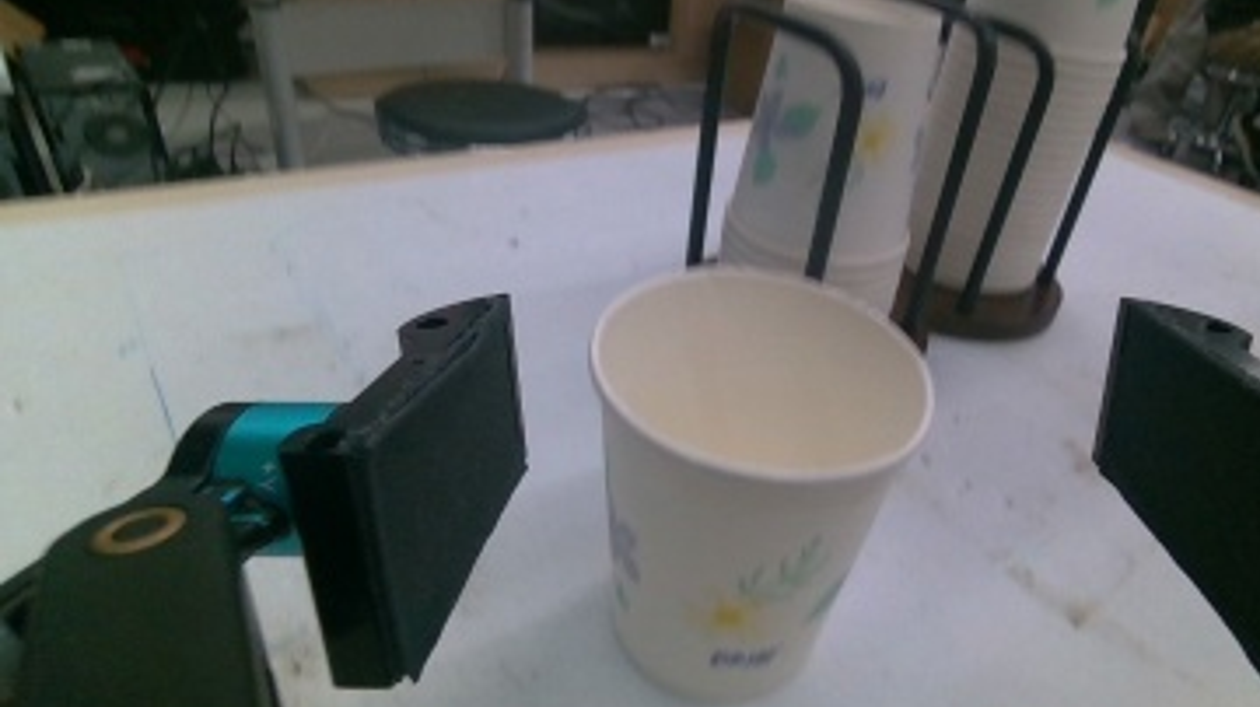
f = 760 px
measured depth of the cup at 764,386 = 0.191 m
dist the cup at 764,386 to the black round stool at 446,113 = 1.065 m
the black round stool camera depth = 1.103 m
